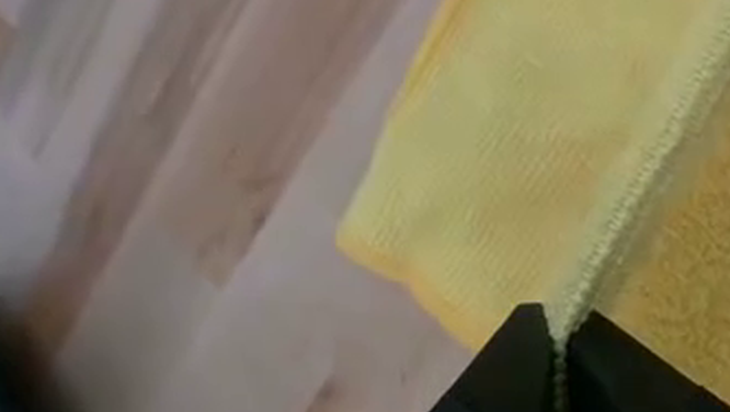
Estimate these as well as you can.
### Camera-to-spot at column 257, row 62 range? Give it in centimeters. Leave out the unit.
21.0

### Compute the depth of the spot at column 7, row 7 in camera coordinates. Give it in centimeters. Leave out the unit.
27.4

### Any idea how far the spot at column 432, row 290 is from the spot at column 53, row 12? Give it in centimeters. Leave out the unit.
17.0

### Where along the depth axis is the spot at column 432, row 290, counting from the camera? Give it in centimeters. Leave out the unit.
17.7

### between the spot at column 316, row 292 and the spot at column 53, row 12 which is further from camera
spot at column 53, row 12

